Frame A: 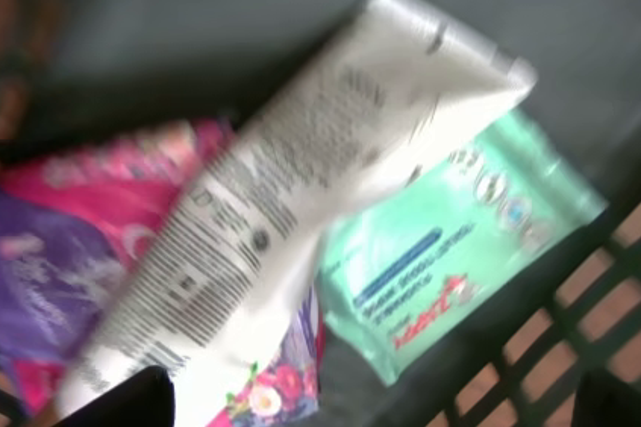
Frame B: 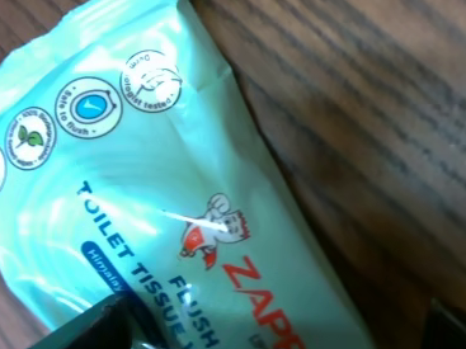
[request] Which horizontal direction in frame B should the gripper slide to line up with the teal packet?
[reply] left
